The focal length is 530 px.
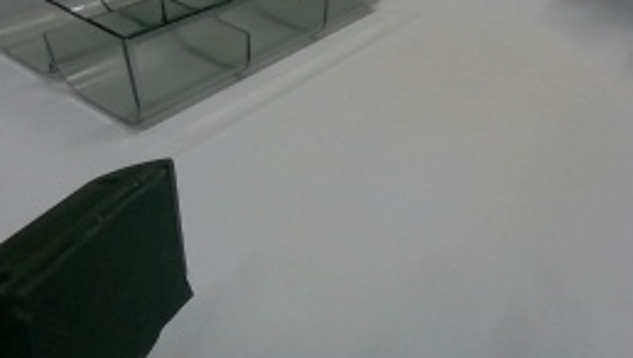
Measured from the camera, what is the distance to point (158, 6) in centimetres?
30.3

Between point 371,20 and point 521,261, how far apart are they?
0.20 meters

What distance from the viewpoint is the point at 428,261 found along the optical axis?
0.19m

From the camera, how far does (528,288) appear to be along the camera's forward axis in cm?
17.9

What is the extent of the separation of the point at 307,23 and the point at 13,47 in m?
0.14

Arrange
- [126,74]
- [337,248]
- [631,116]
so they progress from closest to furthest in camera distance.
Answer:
[337,248], [126,74], [631,116]

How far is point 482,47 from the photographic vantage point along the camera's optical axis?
31.2 centimetres

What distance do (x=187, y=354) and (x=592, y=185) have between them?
0.570ft

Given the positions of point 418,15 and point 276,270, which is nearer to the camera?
point 276,270

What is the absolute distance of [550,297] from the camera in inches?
6.89

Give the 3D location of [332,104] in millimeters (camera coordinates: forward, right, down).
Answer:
(260, 9, -37)

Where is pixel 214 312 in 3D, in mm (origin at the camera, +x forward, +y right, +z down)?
(172, -31, 41)

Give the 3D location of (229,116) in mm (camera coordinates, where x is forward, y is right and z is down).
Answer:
(251, -39, -29)

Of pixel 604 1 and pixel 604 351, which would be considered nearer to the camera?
pixel 604 351

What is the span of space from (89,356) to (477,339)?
124 mm

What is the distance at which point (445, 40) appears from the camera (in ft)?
1.03

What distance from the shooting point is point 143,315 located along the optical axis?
8.2 centimetres

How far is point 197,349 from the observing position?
16.3 cm

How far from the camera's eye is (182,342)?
0.541 feet

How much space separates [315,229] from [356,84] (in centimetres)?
10.4

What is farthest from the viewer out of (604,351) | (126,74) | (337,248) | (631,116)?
(631,116)

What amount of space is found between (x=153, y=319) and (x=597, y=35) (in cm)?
34.4

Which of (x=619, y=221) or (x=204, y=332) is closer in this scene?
(x=204, y=332)
